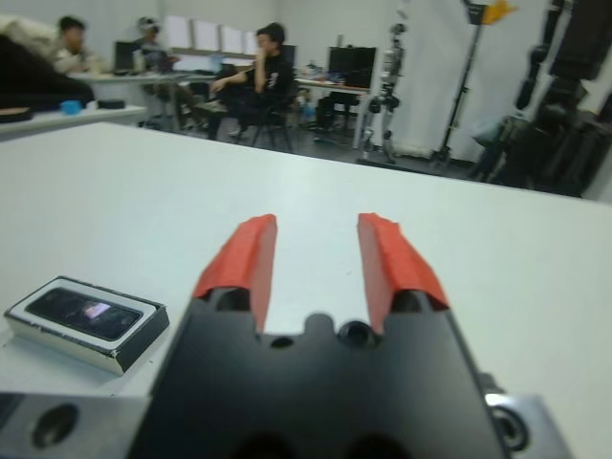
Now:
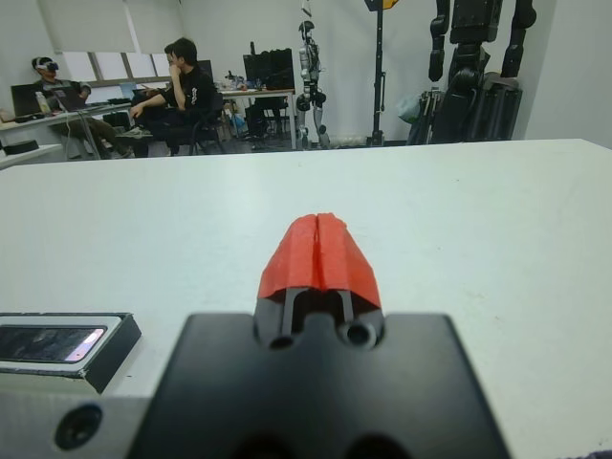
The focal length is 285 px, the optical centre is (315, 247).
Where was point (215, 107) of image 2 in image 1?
[290, 94]
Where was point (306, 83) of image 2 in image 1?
[384, 86]
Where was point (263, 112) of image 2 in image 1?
[334, 105]
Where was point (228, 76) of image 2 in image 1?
[309, 64]
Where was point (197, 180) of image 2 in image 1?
[253, 175]
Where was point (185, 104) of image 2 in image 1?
[263, 87]
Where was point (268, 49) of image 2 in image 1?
[353, 44]
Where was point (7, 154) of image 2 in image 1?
[98, 107]
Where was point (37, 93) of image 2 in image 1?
[135, 52]
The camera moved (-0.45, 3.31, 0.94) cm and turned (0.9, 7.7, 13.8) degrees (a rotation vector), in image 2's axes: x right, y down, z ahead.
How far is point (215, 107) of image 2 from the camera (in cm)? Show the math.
In image 1: (290, 94)
Lens distortion: small
With the camera's turn undone = (290, 94) rotated by (-0.9, -7.7, -13.8) degrees = (215, 110)
Parallax in y = 110 - 107 = 3 px, too small to triangulate
Estimated depth ≈ 260.1 cm
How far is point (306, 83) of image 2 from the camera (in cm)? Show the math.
In image 1: (384, 86)
Lens distortion: small
With the camera's turn undone = (384, 86) rotated by (-0.9, -7.7, -13.8) degrees = (306, 87)
Parallax in y = 87 - 83 = 4 px, too small to triangulate
Estimated depth ≈ 287.3 cm
